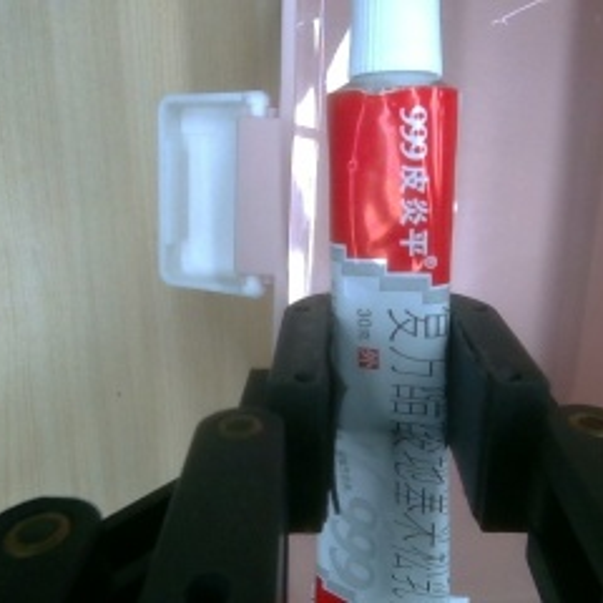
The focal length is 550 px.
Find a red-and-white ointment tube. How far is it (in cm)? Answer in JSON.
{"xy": [393, 109], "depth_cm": 7.9}
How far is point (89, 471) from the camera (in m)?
0.256
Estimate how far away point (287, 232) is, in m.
0.115
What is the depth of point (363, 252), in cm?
8.5
